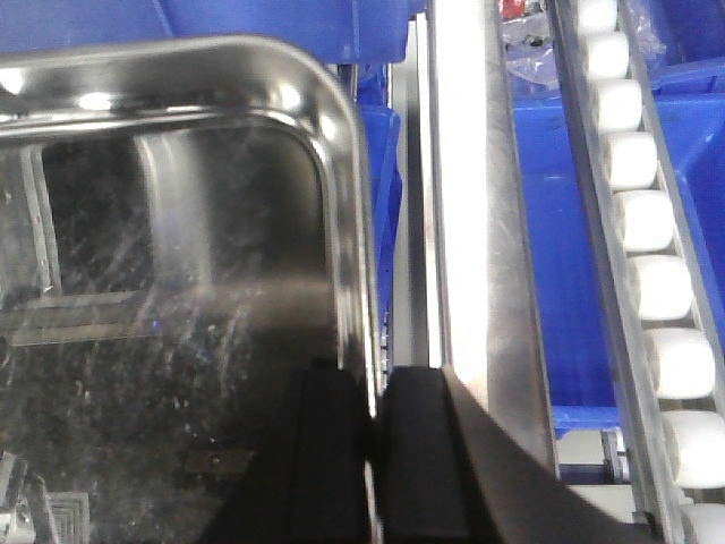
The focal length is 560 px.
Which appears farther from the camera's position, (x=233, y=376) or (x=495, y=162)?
(x=495, y=162)

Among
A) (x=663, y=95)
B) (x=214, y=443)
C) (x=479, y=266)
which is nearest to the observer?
(x=214, y=443)

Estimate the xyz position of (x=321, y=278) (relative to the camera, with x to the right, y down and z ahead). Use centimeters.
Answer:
(-1.3, 0.8, 17.8)

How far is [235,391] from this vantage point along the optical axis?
6.99 inches

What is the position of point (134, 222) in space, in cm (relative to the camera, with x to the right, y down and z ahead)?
(-7.7, -1.0, 19.0)

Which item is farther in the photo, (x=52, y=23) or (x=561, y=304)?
(x=561, y=304)

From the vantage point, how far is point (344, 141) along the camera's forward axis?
0.557 feet

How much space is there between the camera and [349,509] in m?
0.075

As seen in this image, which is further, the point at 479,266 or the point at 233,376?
the point at 479,266

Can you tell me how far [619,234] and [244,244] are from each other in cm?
16.1

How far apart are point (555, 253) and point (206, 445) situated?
71.6 centimetres

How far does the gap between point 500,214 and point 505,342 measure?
55 millimetres

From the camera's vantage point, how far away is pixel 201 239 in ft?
0.612

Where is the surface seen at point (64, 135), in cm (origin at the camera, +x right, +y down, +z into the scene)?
(-10.0, -4.0, 18.9)

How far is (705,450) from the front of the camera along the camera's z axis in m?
0.198

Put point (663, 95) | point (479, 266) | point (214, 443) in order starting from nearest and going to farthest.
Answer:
1. point (214, 443)
2. point (479, 266)
3. point (663, 95)

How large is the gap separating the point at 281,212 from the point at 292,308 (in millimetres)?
31

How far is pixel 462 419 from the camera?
0.310 feet

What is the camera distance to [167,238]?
0.188m

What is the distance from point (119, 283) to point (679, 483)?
206 millimetres

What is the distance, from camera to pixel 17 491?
18.0 centimetres

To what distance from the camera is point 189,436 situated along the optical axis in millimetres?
176
